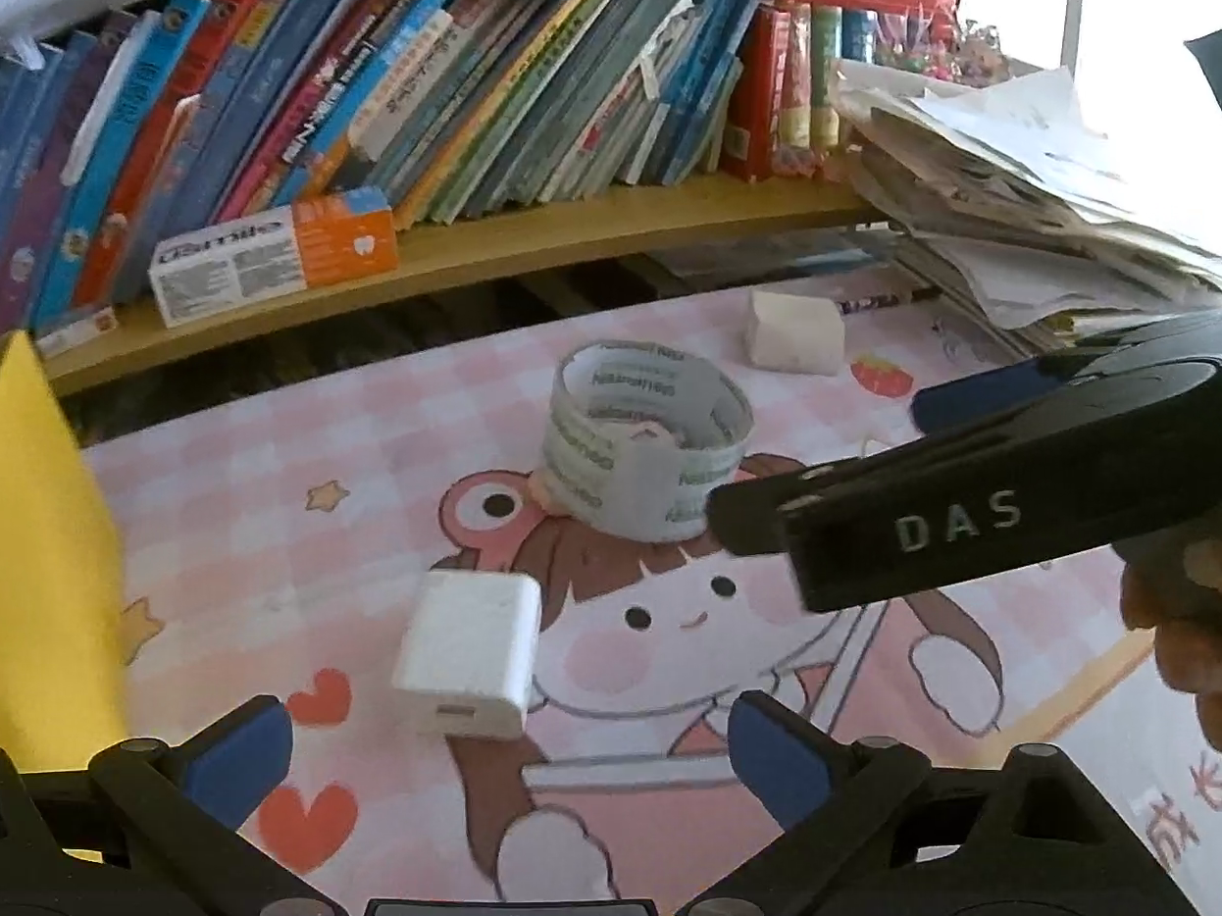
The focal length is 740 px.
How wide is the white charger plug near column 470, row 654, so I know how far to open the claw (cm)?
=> roughly 4.4 cm
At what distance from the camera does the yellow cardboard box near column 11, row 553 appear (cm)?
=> roughly 18.8 cm
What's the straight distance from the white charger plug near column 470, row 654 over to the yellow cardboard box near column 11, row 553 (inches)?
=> roughly 5.9 in
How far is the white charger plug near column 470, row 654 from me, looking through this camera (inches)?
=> roughly 9.0 in
